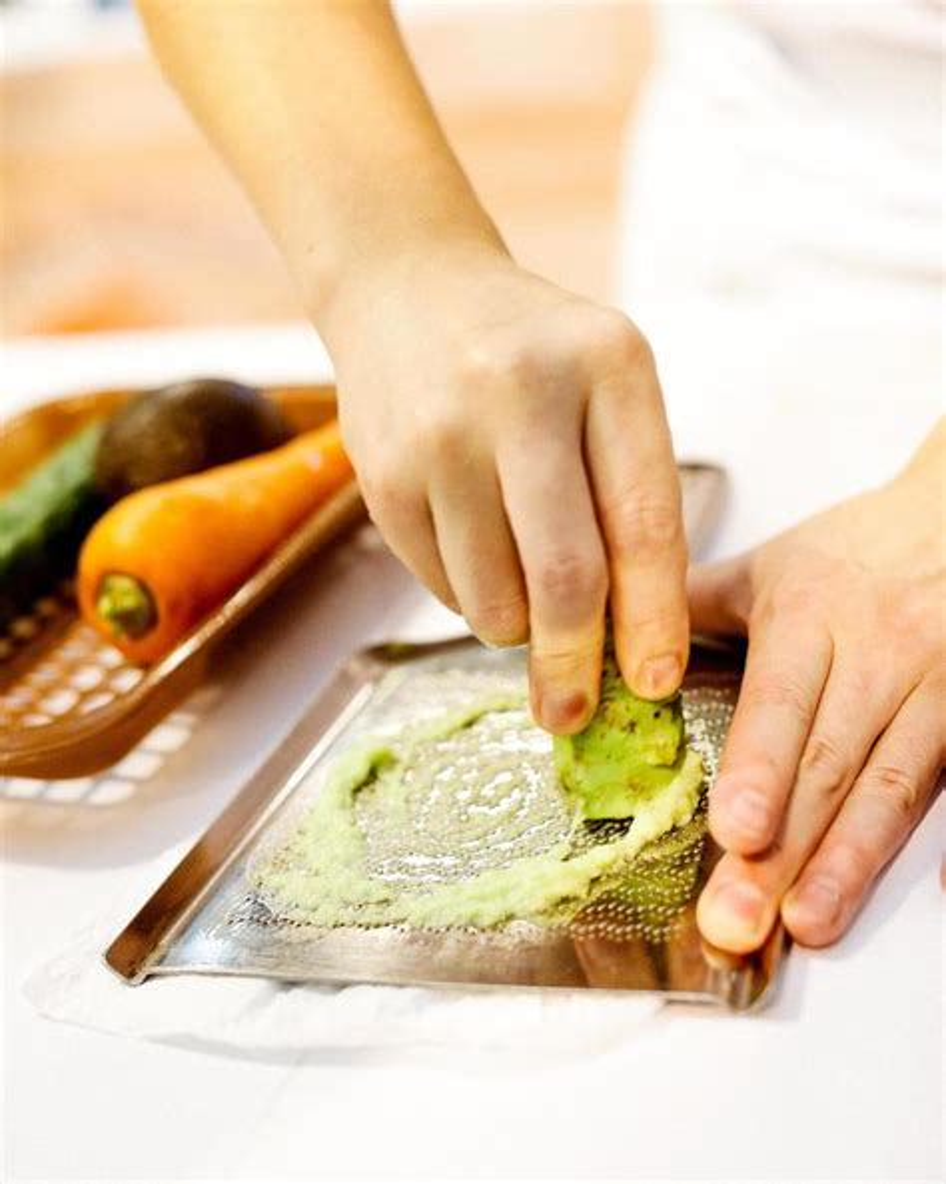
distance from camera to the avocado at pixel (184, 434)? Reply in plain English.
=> 86cm.
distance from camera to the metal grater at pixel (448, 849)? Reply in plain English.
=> 65cm.
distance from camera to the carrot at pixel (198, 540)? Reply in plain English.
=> 80cm.
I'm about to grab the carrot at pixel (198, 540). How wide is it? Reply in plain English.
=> It measures about 5cm.
